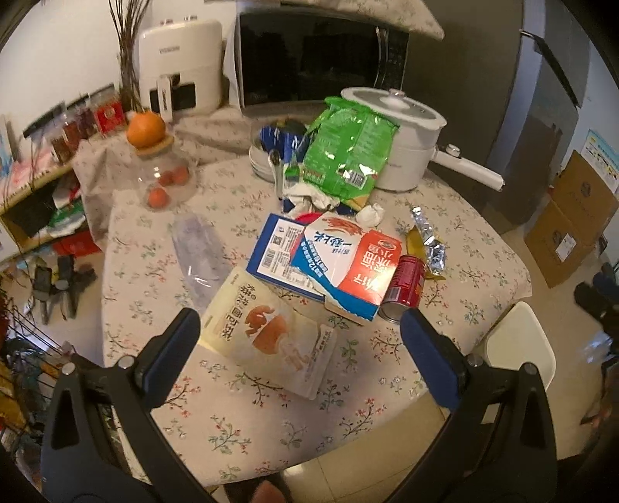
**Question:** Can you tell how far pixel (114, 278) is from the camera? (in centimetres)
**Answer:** 30.3 cm

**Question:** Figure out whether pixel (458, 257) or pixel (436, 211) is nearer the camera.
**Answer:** pixel (458, 257)

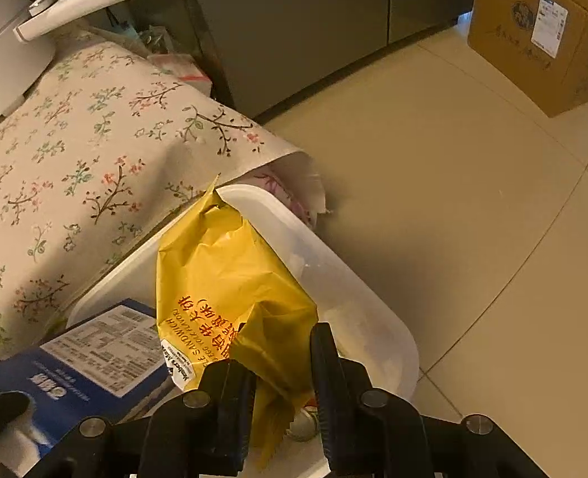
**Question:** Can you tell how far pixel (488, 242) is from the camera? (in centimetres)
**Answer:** 50.8 cm

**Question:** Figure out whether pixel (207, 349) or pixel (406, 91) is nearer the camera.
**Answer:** pixel (207, 349)

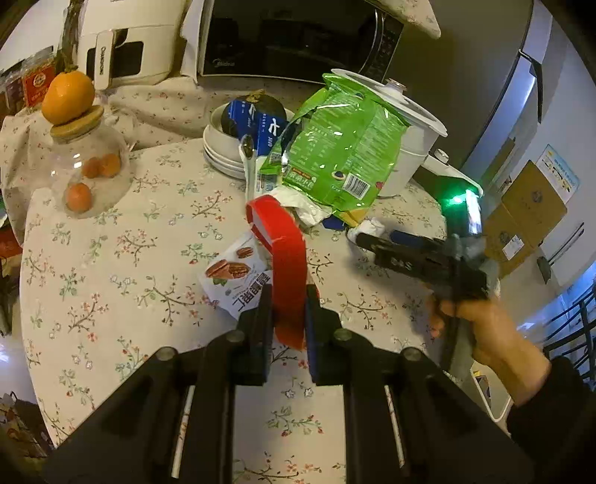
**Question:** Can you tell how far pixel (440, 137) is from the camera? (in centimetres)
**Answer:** 51.4 cm

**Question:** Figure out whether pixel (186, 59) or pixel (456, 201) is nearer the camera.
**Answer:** pixel (456, 201)

